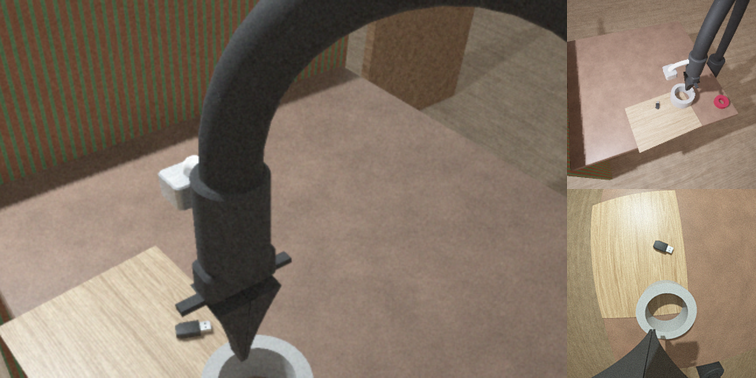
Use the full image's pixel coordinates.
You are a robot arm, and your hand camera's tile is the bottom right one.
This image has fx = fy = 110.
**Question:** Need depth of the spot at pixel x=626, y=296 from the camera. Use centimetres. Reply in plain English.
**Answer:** 23.1 cm or so.

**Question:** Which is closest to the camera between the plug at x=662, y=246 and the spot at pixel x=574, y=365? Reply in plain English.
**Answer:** The plug at x=662, y=246.

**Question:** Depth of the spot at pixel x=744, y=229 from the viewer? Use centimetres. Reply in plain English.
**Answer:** It's about 21.4 cm away.

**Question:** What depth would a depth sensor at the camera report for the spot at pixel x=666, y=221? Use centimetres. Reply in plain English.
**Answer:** 21.0 cm.

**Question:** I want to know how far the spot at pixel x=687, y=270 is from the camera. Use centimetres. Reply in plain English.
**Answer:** That's 22.8 cm.

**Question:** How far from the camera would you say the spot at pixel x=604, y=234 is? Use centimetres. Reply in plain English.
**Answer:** Looks like 21.0 cm.

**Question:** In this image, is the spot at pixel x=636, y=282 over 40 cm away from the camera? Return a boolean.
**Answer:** False

